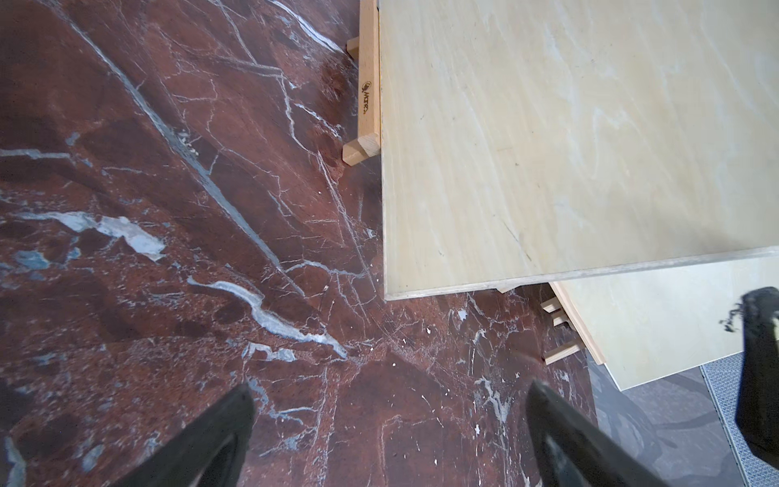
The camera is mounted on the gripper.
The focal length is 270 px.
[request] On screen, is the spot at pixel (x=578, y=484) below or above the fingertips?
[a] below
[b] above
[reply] [a]
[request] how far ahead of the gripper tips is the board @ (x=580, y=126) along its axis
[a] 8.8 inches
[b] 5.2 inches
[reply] [b]
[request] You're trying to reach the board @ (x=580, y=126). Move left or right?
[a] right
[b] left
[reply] [a]
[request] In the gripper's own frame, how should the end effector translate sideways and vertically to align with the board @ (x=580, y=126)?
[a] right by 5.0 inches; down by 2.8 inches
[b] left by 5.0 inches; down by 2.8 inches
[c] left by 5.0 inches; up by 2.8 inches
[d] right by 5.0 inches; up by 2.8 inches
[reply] [d]
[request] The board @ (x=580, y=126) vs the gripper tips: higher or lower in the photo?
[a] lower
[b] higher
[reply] [b]
